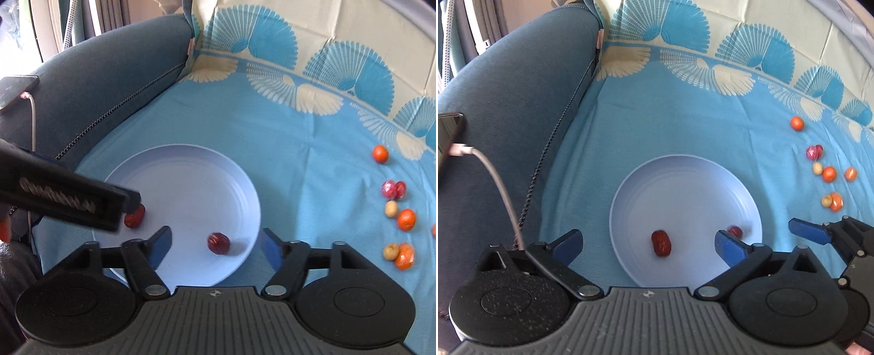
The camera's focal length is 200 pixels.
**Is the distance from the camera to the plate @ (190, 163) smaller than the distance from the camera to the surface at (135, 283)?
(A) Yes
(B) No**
B

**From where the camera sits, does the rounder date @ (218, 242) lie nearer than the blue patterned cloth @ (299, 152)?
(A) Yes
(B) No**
A

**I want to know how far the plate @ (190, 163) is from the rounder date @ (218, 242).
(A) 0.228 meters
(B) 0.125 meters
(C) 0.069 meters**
B

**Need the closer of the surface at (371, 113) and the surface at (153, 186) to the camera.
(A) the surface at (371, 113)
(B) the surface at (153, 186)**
B

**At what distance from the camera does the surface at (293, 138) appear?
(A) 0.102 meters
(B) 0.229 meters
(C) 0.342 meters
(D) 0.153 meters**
C

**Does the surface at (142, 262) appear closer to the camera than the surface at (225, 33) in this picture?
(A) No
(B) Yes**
B

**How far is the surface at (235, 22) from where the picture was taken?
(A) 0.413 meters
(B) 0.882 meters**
A

